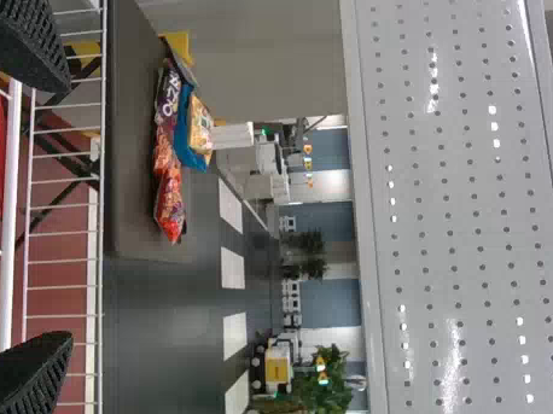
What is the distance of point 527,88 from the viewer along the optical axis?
17.67 inches

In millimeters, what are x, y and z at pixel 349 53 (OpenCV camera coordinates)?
(70, -148, 461)

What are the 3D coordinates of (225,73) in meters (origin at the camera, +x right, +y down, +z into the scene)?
(-0.217, -0.565, 1.998)

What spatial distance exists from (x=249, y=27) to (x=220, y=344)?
14.239 ft

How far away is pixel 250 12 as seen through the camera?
1.789m

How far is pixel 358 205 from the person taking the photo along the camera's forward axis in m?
0.438

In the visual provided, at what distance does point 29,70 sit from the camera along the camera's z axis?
0.134 m

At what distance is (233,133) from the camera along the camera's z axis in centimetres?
271.0

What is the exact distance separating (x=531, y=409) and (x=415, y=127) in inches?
10.35

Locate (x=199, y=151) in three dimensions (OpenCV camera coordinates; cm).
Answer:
(-27.4, -19.8, 169.2)

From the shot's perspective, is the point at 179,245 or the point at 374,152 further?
the point at 179,245

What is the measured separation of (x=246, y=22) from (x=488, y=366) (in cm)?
164.2

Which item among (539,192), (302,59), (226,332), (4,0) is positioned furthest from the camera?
(226,332)

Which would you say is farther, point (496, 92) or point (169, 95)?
point (169, 95)

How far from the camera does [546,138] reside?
17.34 inches

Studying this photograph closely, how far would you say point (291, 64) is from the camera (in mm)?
1953

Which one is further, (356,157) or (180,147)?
(180,147)

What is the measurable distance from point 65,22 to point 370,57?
171.6cm

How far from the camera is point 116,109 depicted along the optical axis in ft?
4.064

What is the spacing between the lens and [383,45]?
46.2 centimetres

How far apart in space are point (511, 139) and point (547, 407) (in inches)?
9.22

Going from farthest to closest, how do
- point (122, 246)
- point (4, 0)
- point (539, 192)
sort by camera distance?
point (122, 246), point (539, 192), point (4, 0)

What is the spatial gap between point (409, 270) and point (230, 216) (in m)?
6.220
